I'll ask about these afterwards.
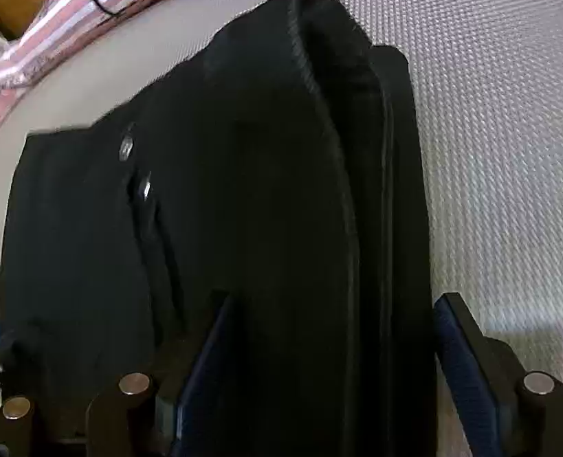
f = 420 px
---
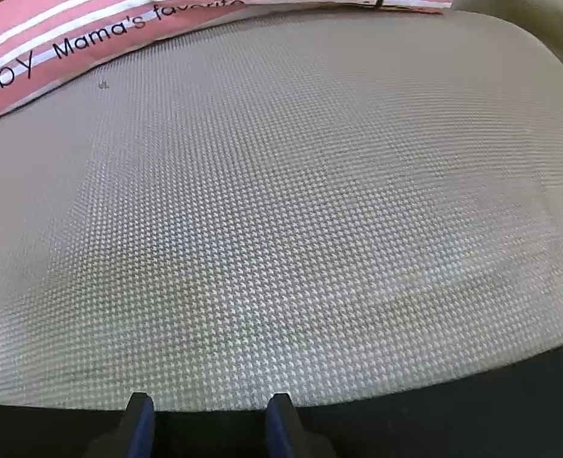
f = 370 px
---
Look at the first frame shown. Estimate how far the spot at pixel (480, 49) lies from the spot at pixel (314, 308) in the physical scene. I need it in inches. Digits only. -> 5
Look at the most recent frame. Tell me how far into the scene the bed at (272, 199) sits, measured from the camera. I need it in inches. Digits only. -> 7
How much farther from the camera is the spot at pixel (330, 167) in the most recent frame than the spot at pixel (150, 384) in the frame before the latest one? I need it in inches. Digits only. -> 4
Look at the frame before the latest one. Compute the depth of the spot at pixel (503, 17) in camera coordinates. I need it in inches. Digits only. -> 6
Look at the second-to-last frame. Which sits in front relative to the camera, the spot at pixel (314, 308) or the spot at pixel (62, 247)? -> spot at pixel (314, 308)
